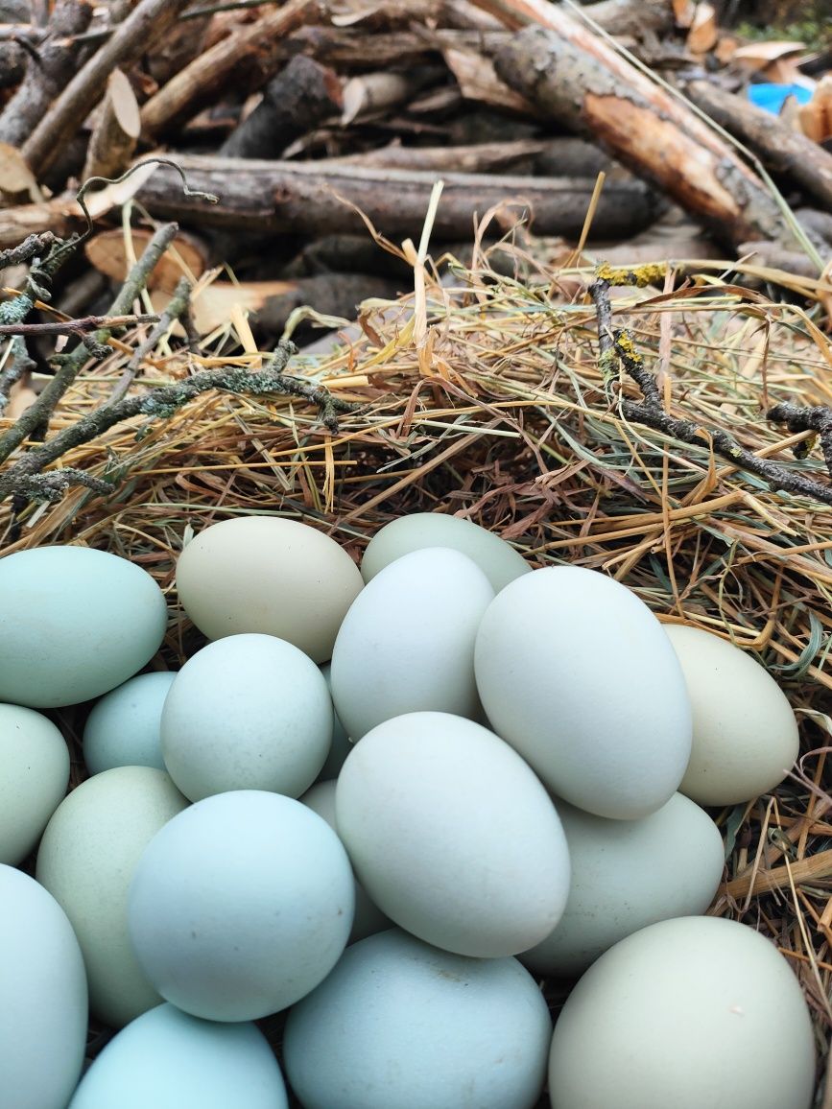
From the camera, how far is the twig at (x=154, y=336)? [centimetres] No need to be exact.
~45 cm
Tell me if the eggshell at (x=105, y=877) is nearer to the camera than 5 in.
no
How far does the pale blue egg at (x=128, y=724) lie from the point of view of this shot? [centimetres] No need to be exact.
~36 cm
